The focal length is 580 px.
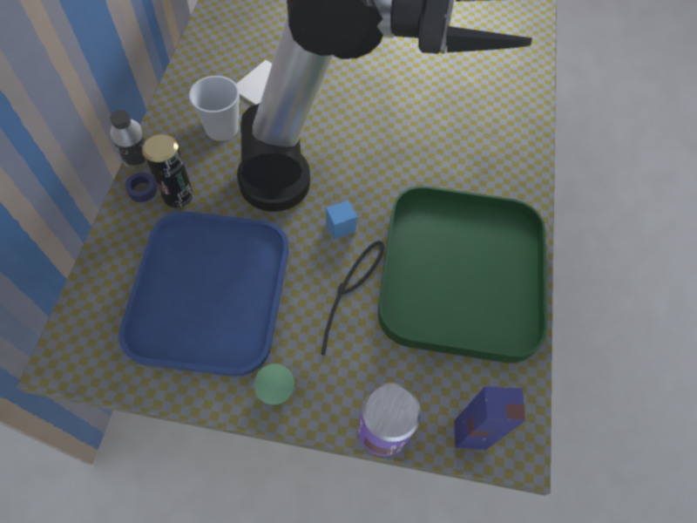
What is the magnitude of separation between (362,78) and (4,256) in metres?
0.748

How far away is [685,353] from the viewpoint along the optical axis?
1.802m

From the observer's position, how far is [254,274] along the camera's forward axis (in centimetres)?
92.8

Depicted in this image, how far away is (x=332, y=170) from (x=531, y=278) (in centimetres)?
39.2

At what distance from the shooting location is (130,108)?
55.69 inches

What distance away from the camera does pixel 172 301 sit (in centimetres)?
90.0

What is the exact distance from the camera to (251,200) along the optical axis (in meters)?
0.975

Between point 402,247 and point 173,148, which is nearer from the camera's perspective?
point 173,148

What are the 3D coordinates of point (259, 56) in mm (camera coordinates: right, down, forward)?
(-181, -416, 1165)

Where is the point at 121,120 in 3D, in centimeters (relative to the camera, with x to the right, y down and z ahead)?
(-36.7, -22.7, 93.0)

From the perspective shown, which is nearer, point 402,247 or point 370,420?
point 370,420

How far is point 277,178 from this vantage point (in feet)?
3.022

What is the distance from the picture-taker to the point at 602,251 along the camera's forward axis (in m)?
1.967

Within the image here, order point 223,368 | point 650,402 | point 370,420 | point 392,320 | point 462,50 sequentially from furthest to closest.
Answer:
point 650,402, point 392,320, point 223,368, point 462,50, point 370,420

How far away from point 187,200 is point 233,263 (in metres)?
0.144

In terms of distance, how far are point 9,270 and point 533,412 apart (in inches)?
37.20

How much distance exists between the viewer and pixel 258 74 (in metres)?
1.134
